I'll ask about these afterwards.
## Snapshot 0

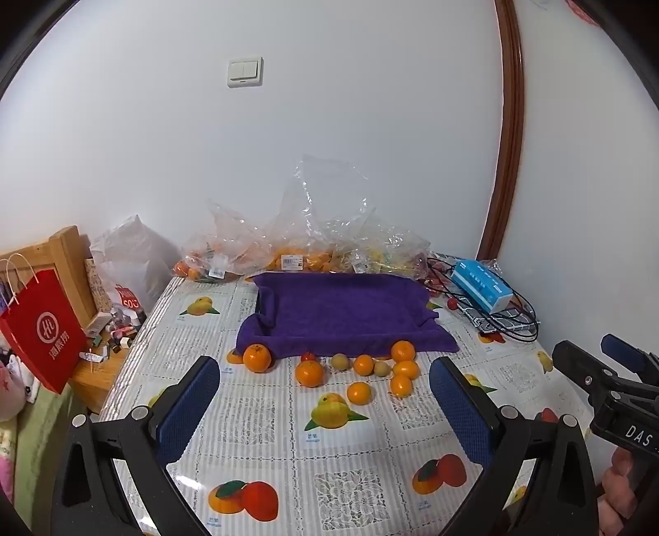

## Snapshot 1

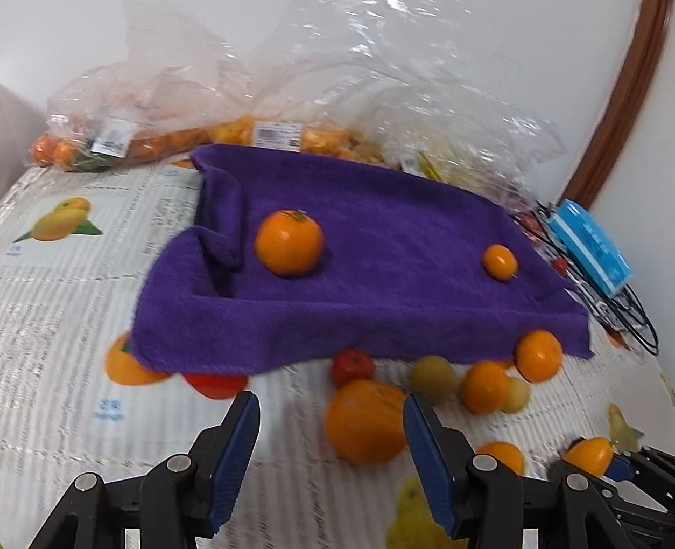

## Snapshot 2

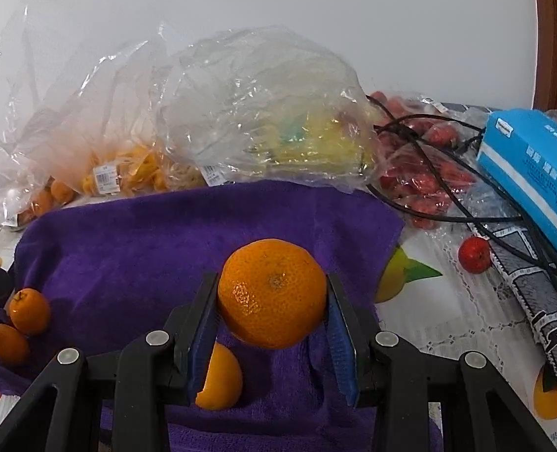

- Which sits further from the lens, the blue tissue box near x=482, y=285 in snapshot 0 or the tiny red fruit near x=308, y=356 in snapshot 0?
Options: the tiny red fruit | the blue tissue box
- the blue tissue box
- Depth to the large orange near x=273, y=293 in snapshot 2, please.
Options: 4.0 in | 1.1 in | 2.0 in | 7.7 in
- 4.0 in
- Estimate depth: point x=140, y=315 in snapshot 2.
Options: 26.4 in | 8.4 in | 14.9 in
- 8.4 in
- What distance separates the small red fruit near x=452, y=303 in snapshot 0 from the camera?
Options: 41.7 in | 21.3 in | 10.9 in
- 21.3 in
